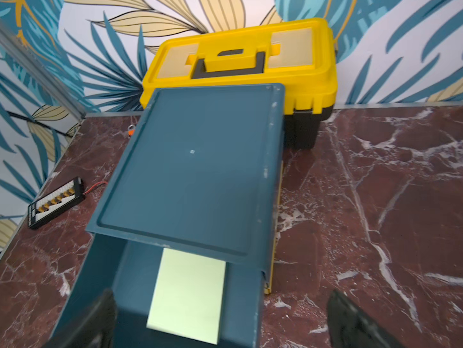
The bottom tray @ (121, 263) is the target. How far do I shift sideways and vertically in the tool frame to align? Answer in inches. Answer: The sideways and vertical offset from the gripper's axis to the bottom tray @ (121, 263) is 4.9in to the left and 4.9in down.
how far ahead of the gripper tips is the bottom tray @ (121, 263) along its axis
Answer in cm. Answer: About 13.4cm along the axis.
